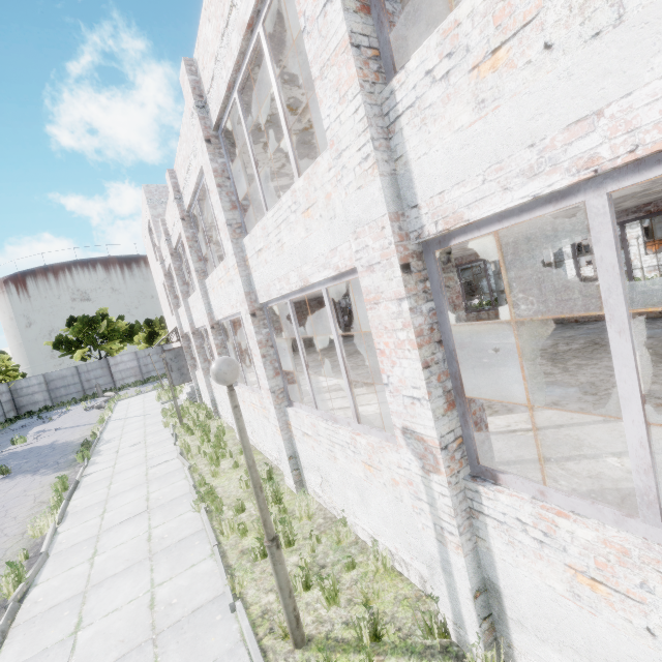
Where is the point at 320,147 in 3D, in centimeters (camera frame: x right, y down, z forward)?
(-29, -494, 891)

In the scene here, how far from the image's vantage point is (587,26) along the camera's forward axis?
5.34 ft

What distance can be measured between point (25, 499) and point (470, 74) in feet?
50.4

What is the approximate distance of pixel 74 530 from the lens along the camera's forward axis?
7.83 metres

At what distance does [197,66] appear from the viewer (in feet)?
20.9

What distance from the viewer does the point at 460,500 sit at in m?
3.06

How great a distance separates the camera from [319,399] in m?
9.41

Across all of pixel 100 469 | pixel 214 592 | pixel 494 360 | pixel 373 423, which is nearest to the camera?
pixel 214 592

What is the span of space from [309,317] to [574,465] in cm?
1983

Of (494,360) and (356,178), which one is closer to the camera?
(356,178)

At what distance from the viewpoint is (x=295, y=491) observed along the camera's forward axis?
7.10m

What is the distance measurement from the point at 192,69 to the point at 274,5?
3.08m

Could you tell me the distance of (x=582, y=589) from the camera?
236 cm

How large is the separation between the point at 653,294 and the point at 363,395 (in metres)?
8.75

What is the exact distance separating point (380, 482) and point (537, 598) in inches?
77.9

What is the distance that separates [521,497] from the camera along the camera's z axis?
8.74 feet

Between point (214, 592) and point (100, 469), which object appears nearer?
point (214, 592)

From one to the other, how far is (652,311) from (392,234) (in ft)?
36.0

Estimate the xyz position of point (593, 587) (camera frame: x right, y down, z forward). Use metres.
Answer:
(1.82, 1.77, 2.29)

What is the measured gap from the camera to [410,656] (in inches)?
136

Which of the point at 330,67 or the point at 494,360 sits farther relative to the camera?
the point at 494,360

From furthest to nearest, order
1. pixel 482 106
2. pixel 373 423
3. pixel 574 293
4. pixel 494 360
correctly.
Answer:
pixel 574 293 > pixel 494 360 > pixel 373 423 > pixel 482 106

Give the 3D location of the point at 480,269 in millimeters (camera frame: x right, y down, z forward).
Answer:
(15776, -6496, 34938)
